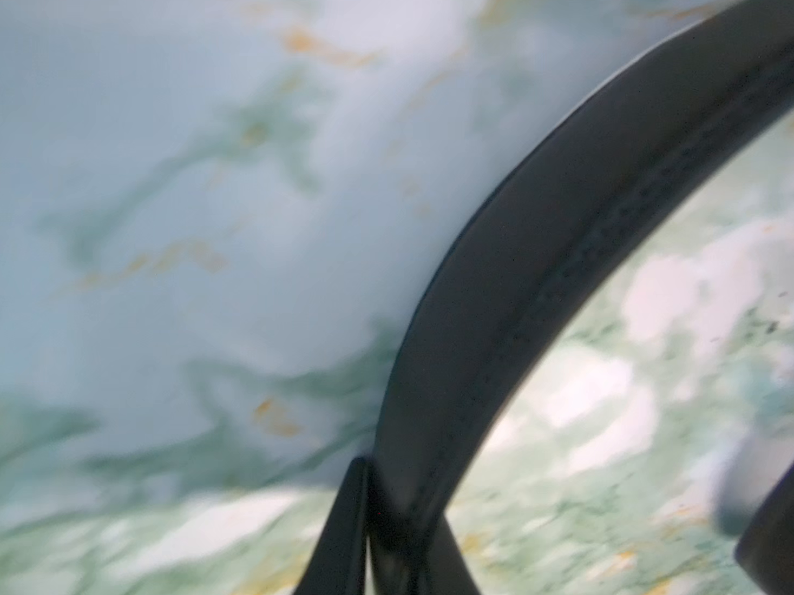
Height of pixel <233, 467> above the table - 0 cm.
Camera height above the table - 7 cm.
